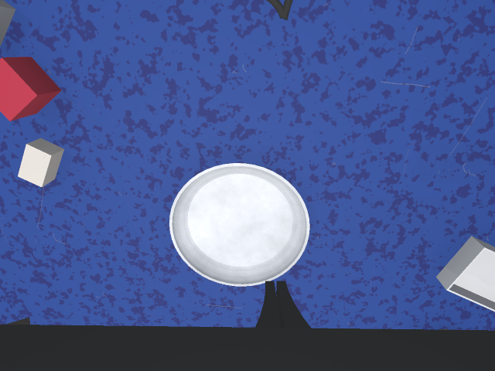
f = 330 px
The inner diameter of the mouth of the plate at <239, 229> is 5.5 inches.
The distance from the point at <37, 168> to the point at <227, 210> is 7.5 inches.
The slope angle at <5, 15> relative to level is 90 degrees.
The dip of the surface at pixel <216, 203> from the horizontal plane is 0 degrees.
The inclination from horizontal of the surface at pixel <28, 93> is 1 degree.
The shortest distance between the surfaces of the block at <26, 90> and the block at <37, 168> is 1.0 inches.
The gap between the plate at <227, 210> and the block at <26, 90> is 5.7 inches.
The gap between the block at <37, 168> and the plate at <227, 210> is 4.8 inches.
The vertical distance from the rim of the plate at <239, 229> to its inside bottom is 0.6 inches.
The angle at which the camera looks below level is 68 degrees.
